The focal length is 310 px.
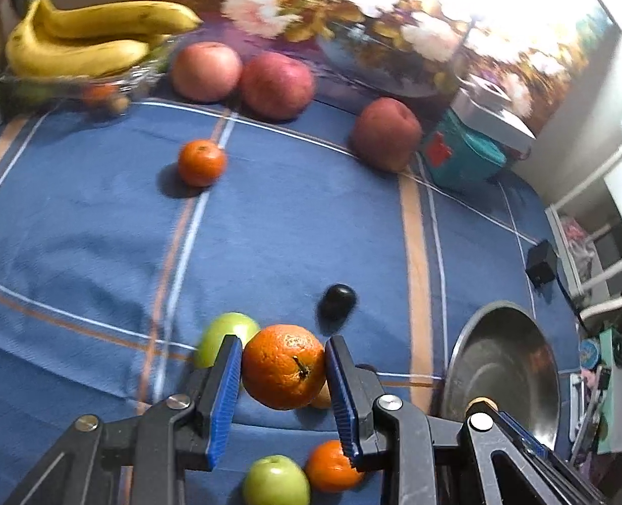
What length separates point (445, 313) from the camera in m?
0.278

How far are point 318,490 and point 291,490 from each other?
0.151 ft

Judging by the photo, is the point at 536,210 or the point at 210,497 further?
the point at 536,210

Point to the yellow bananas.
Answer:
(81,60)

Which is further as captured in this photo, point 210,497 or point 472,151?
point 472,151

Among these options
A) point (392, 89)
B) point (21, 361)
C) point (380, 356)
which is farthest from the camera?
point (392, 89)

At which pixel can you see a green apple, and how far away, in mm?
(276,492), 134 mm

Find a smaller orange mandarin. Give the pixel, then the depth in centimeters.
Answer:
[333,467], 15.7 centimeters

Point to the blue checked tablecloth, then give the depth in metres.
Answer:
(73, 230), 0.182 metres

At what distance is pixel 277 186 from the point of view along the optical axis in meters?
0.268

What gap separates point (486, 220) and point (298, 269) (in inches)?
11.85

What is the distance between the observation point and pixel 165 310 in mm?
187

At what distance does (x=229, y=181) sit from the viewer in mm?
253

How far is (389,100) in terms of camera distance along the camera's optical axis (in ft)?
0.973

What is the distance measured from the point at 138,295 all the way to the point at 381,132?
26.5 cm

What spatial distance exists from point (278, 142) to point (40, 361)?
282 millimetres

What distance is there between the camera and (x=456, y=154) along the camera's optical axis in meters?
0.332

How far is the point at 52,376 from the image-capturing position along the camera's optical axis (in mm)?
135

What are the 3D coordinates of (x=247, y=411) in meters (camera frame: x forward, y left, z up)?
(0.179, 0.039, -0.103)

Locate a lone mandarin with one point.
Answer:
[202,162]

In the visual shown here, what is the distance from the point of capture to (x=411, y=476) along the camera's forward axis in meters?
0.049

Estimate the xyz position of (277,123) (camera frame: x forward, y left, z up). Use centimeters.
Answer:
(30.8, 3.4, 13.8)
